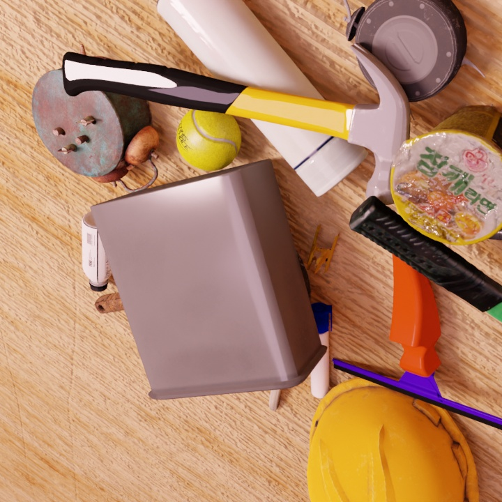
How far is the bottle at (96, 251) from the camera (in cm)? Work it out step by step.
Edges: (83, 216), (104, 289)
True size ≈ 10.0 cm
Size in the image = √((104 - 83)² + (289 - 216)²) = 76 px
Focal length ≈ 640 px
Depth = focal length · true size / size in the image = 640 · 10.0 / 76 = 84.2 cm
